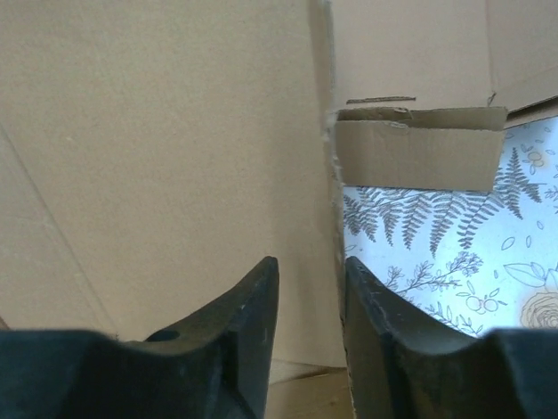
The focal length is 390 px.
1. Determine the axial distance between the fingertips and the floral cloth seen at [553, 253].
64 mm.
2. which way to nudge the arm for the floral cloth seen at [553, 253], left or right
Right.
